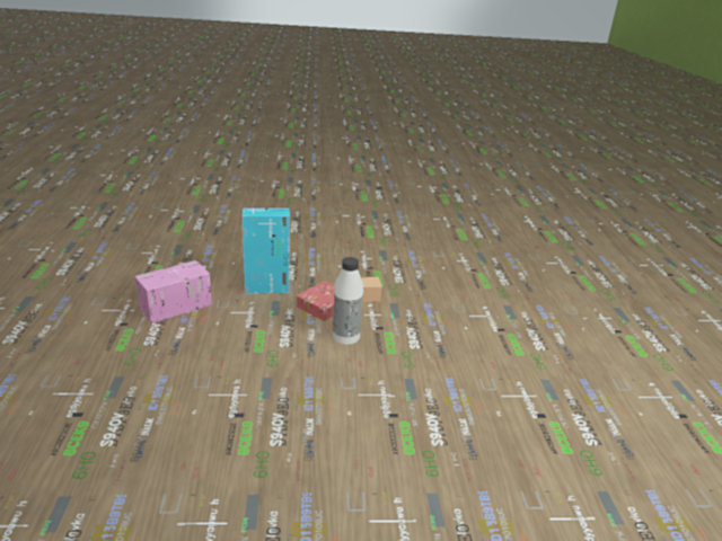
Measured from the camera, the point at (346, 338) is 3.6ft away.
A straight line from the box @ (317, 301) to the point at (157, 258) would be 1.4ft long.
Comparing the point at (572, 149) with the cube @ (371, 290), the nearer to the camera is the cube @ (371, 290).
